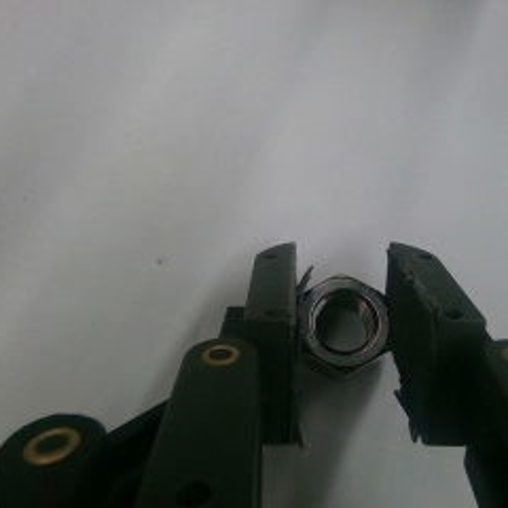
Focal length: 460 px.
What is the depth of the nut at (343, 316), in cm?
8.9
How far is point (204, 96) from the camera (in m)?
0.136
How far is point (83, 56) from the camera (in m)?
0.133
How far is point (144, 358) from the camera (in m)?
0.105
